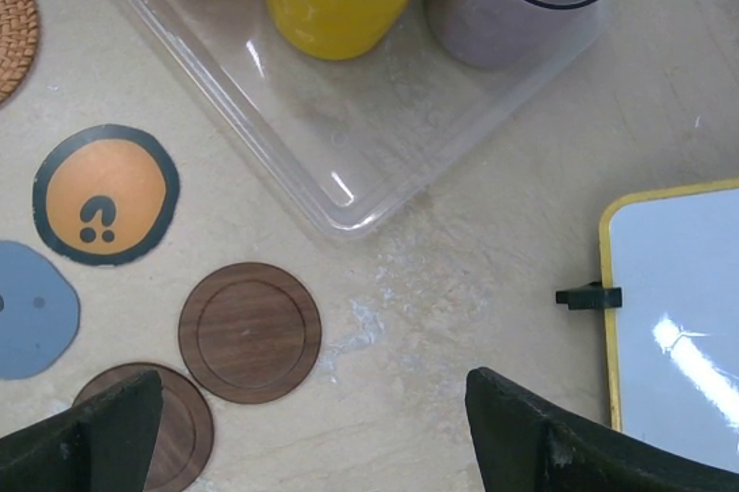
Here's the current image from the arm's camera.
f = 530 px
[request] To tow the mauve-grey cup at column 490, row 29 over to the pale yellow-green cup at column 332, row 23, which way should the robot drag it, right or left?
[reply] Left.
[request] If the mauve-grey cup at column 490, row 29 were pushed straight toward the pale yellow-green cup at column 332, row 23, which way would it move from the camera's view, right or left?
[reply] Left.
